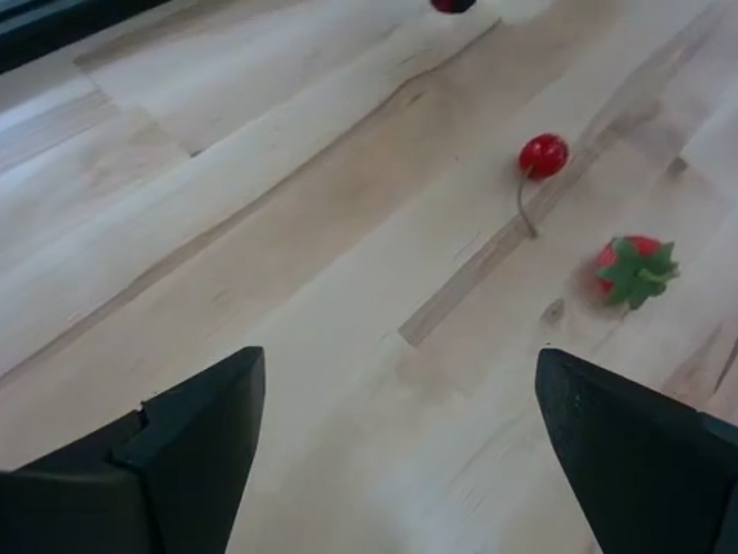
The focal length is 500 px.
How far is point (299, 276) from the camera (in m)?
0.233
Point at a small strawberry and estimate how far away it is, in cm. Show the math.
Location: (635, 266)
Edge pixels: (637, 236), (637, 308)
Size in the image = 308 − 236 = 72 px
Real size ≈ 3.6 cm
Depth = focal length × real size / size in the image = 500 × 3.6 / 72 = 25.0 cm
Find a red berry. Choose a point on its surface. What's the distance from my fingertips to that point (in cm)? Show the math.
Where the fingertips would meet: pixel (404, 369), depth ≈ 11.0 cm
Red berry: pixel (543, 156), depth ≈ 26.5 cm
Forward = object depth − fingertip depth = 26.5 − 11.0 = 15.5 cm
Right of the fingertips ≈ 8.9 cm
Down from the fingertips ≈ -8.7 cm
Straight-line distance = √(forward² + right² + down²) = √(15.5² + 8.9² + (-8.7)²) = 19.9 cm
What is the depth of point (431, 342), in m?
0.230
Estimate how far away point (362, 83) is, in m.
0.289
